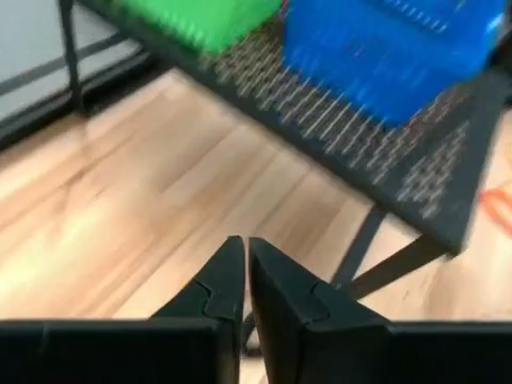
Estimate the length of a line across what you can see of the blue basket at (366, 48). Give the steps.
Real size ≈ 10.7 cm
Edges: (286, 62), (483, 62)
Size in the image = 483 - 286 = 197 px
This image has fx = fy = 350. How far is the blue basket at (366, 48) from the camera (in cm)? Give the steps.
Distance from the camera = focal length · real size / size in the image = 350 · 10.7 / 197 = 19.0 cm
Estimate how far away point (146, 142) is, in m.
0.355
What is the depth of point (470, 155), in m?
0.226
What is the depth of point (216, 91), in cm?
21.7
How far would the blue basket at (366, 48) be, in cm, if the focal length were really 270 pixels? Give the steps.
Distance from the camera = focal length · real size / size in the image = 270 · 10.7 / 197 = 14.7 cm
